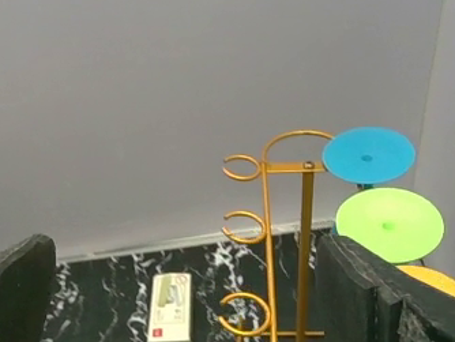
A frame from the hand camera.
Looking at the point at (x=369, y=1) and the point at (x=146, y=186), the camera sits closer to the point at (x=369, y=1).
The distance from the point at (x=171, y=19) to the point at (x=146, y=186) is 26.5 centimeters.
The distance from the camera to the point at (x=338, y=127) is 79.2 centimeters.
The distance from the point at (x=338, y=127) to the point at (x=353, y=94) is 5.7 centimeters.
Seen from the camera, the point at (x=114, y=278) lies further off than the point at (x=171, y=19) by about 14.4 centimeters.
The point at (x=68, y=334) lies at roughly 74.2 centimeters from the camera.
